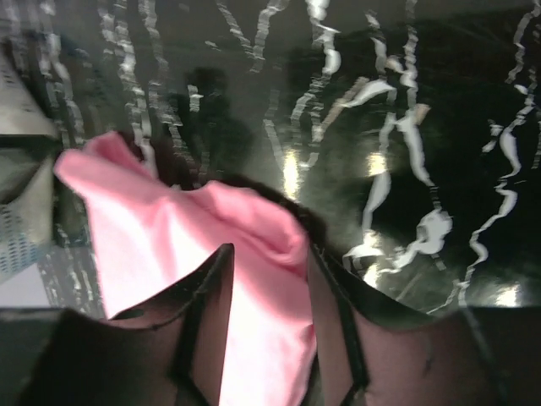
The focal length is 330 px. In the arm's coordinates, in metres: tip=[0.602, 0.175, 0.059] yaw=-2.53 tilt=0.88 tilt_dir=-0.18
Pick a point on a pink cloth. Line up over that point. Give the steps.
Pink cloth: at (155, 232)
Going straight down, the gripper lands at: (317, 226)
Offset right in the image ≈ -0.098 m
Offset up in the image ≈ -0.014 m
Image right, in the arm's axes = (cos(yaw), sin(yaw)) = (cos(-2.53), sin(-2.53)) = (-0.819, -0.574)
Image up, in the arm's axes = (-sin(yaw), cos(yaw)) = (0.574, -0.819)
Move = offset right · image right + offset up · image up = -0.098 · (-0.819, -0.574) + (-0.014) · (0.574, -0.819) = (0.072, 0.068) m
Target = tip + move = (0.602, 0.175) + (0.072, 0.068) = (0.674, 0.243) m
Length of the move = √(0.072² + 0.068²) = 0.099 m
Lined up before the move (within 0.02 m)? 0.099 ≥ 0.02, so no
